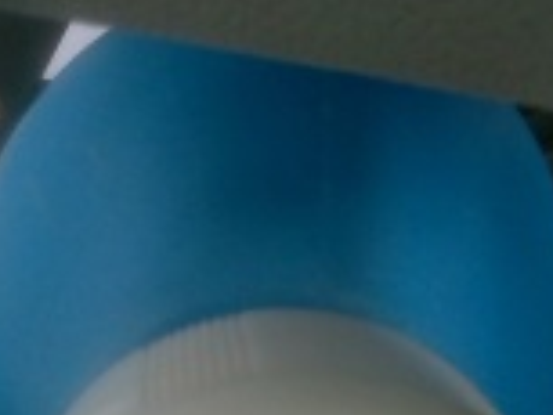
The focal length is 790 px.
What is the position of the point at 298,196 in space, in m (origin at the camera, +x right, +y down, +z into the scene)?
(0.002, -0.001, 0.068)

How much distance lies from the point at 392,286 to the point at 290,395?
0.022m

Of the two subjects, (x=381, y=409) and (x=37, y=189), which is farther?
(x=37, y=189)

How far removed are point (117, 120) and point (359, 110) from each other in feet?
0.069

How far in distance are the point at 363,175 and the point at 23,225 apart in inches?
1.21

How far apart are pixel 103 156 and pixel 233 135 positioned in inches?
0.47

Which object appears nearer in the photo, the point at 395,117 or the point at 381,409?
the point at 381,409

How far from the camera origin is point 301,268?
68mm

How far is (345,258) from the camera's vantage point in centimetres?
6.9

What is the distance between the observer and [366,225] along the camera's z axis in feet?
0.229

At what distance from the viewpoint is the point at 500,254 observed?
76mm

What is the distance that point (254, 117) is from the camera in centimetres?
6.8

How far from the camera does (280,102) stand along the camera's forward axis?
0.068m

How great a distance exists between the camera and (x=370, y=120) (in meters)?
0.070

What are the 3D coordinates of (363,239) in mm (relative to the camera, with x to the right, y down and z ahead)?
(7, 3, 70)

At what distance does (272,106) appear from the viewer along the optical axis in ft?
0.224

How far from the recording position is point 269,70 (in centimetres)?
6.9

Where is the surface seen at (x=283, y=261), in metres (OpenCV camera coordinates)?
(0.000, 0.005, 0.067)
